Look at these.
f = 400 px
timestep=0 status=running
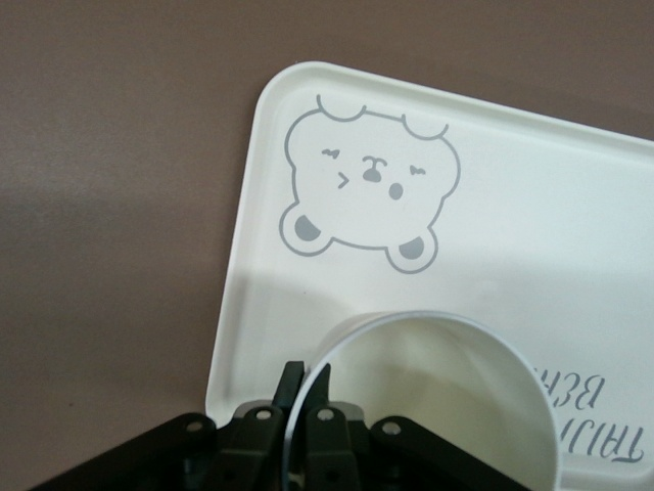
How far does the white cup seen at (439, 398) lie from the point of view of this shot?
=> roughly 17.8 centimeters
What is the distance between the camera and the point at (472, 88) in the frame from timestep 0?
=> roughly 23.4 centimeters
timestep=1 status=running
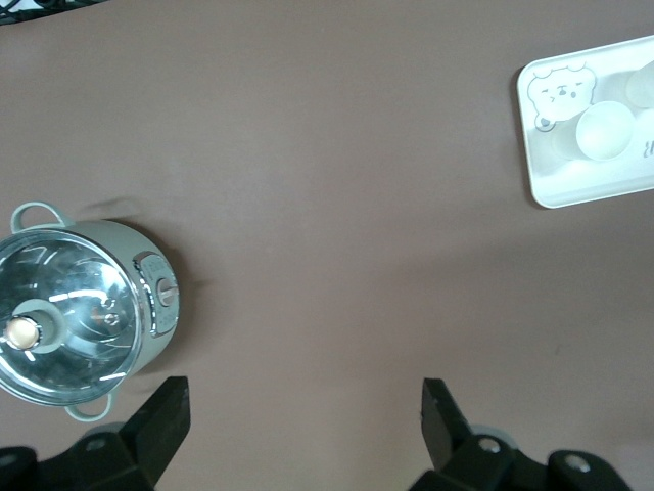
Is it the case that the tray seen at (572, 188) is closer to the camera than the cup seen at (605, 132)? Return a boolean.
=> false
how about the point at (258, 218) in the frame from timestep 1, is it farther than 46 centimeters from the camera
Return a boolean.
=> true
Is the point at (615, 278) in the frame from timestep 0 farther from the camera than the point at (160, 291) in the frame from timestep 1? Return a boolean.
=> false
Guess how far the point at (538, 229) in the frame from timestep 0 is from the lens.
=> roughly 24.2 centimeters
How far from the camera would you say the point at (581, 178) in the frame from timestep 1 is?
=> roughly 60.7 centimeters
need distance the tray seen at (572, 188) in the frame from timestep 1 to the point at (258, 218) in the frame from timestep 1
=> roughly 49.3 centimeters
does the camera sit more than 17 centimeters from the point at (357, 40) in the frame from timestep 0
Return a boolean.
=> true
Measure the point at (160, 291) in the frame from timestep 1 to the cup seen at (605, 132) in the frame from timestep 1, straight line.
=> roughly 64.6 centimeters
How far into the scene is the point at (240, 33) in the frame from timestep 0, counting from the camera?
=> roughly 21.8 centimeters
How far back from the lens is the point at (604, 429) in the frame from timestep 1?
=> roughly 65.8 centimeters
